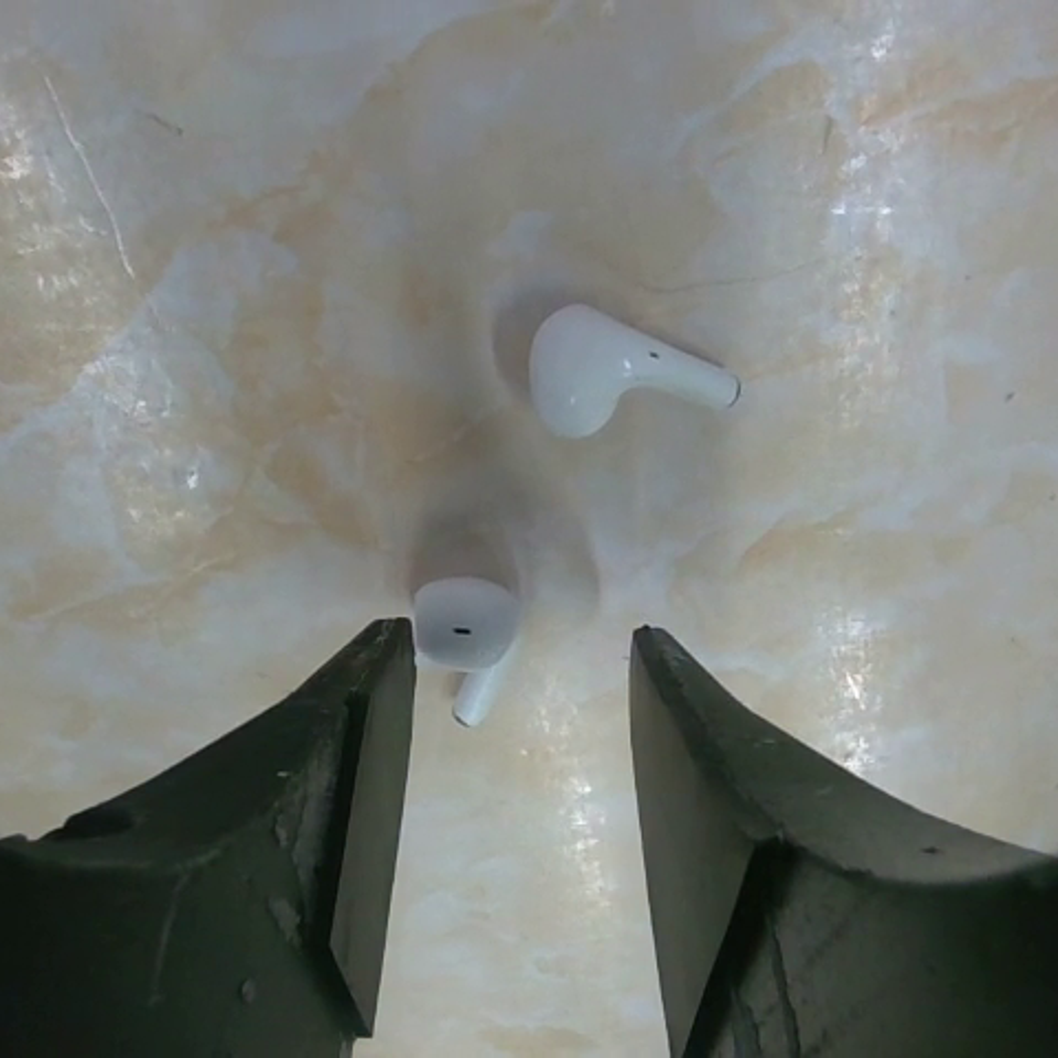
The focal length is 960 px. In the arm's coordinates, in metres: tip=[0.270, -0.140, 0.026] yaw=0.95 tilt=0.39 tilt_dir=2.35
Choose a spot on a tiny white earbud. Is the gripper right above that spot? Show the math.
Tiny white earbud: pixel (468, 607)
Where the gripper would land: (509, 616)
Gap right in the picture ≈ -0.006 m
Gap up in the picture ≈ 0.002 m
Picture right, in the arm's axes = (cos(yaw), sin(yaw)) = (cos(0.95), sin(0.95)) = (0.582, 0.813)
Picture up, in the arm's axes = (-sin(yaw), cos(yaw)) = (-0.813, 0.582)
Move = gap right × picture right + gap up × picture up = -0.006 × (0.582, 0.813) + 0.002 × (-0.813, 0.582) = (-0.005, -0.004) m
New position = tip + move = (0.270, -0.140) + (-0.005, -0.004) = (0.265, -0.144) m
Length of the move = √((-0.005)² + (-0.004)²) = 0.006 m
Lined up (within 0.02 m)? 0.006 < 0.02, so yes
